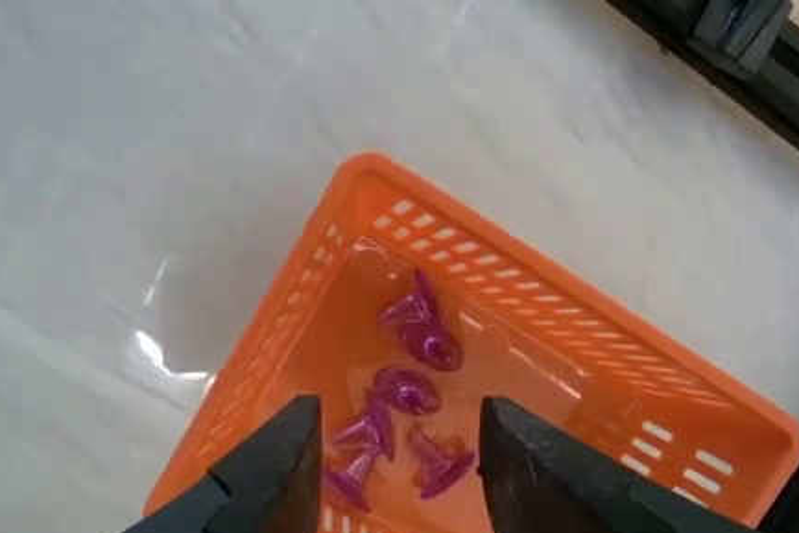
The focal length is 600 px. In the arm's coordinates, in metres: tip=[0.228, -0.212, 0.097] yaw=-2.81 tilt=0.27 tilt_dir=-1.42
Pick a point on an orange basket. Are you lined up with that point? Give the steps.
Orange basket: pixel (639, 434)
Where the gripper would land: (377, 356)
Gap right in the picture ≈ 0.095 m
Gap up in the picture ≈ -0.029 m
Picture right, in the arm's axes = (cos(yaw), sin(yaw)) = (cos(-2.81), sin(-2.81)) = (-0.946, -0.326)
Picture up, in the arm's axes = (-sin(yaw), cos(yaw)) = (0.326, -0.946)
Move = gap right × picture right + gap up × picture up = 0.095 × (-0.946, -0.326) + (-0.029) × (0.326, -0.946) = (-0.099, -0.004) m
Goal = tip + move = (0.228, -0.212) + (-0.099, -0.004) = (0.129, -0.216) m
Length of the move = √((-0.099)² + (-0.004)²) = 0.099 m
Lined up (within 0.02 m)? 0.099 ≥ 0.02, so no
